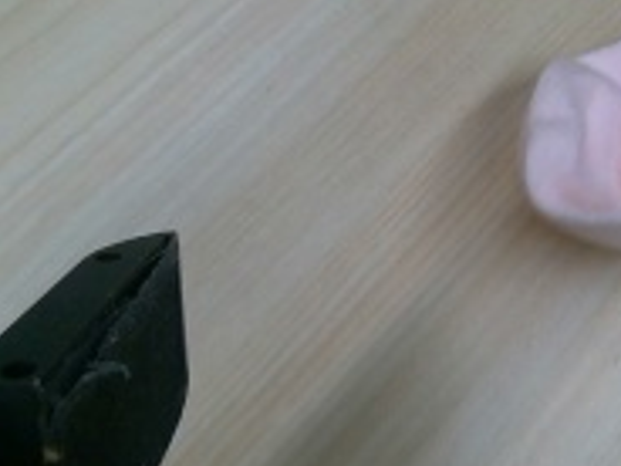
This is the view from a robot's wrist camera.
<question>Give me the depth of the point at [413, 302].</question>
<answer>166 mm</answer>
<question>Could you tell me how far apart the point at [59, 366] and the point at [474, 126] really are?</question>
<answer>132 mm</answer>
<question>distance camera the point at [561, 268]</question>
<answer>170 mm</answer>
